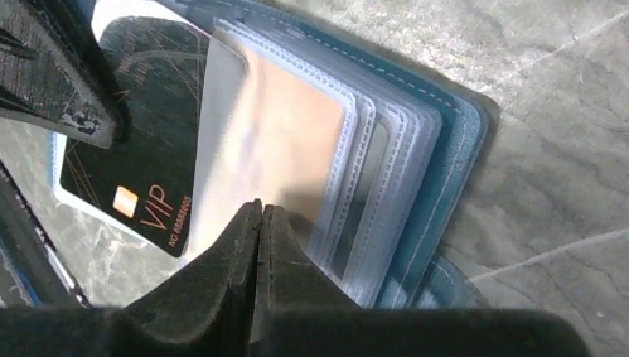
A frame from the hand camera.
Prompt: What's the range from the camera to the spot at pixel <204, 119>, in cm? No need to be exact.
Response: Approximately 16 cm.

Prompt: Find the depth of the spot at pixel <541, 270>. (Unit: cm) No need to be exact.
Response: Its depth is about 13 cm.

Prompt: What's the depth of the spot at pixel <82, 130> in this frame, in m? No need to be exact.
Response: About 0.18 m.

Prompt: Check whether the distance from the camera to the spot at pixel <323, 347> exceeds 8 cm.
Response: no

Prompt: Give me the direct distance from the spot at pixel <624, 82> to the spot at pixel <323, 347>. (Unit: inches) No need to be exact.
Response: ~4 in

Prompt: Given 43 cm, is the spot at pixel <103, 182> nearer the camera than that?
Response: yes

